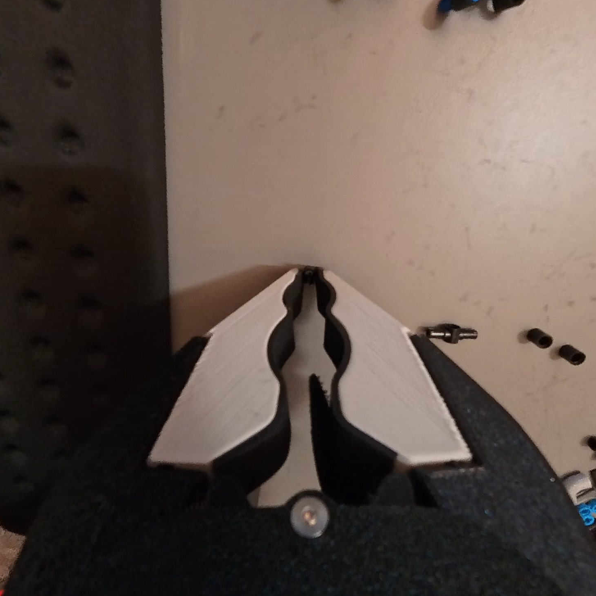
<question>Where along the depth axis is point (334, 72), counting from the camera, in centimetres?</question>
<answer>12.9</answer>
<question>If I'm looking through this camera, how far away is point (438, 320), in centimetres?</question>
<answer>15.8</answer>
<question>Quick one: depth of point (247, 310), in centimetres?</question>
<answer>10.7</answer>
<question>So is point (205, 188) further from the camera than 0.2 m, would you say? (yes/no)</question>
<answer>No.</answer>
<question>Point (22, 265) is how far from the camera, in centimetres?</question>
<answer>14.1</answer>
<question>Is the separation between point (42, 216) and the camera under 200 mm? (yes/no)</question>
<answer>Yes.</answer>
